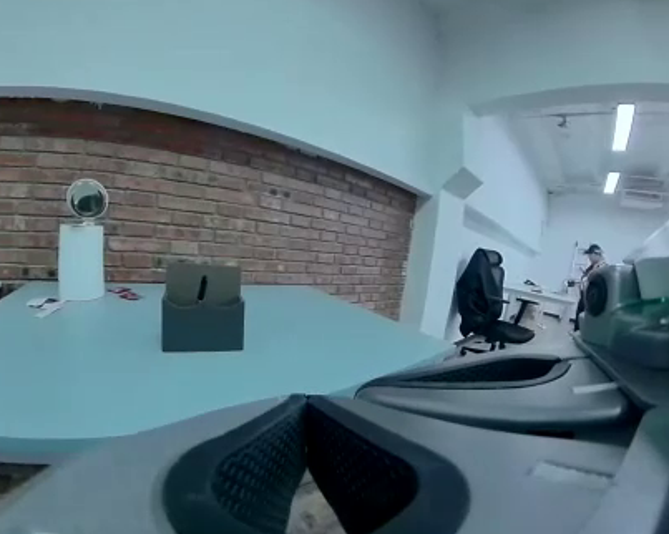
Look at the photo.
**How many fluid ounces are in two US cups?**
16 fluid ounces

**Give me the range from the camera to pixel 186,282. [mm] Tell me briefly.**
The range from the camera to pixel 186,282 is 429mm.

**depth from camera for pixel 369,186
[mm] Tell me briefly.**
The camera depth at pixel 369,186 is 1427mm.

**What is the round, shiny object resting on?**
The round, shiny object is on top of a white cylinder.

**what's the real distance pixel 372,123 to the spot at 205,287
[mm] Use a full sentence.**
The vector from pixel 372,123 to the spot at 205,287 has a length of 1204mm.

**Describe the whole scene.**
A gripper with dark fingers faces a pale table with a few objects on it, in front of a brick wall. To the right, the room opens into a white office area with a black chair, a desk and a person wearing a cap.

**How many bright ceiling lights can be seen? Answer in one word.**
Two

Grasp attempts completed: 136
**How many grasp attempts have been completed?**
136 grasp attempts have been completed.

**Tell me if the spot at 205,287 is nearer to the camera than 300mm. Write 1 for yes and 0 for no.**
0

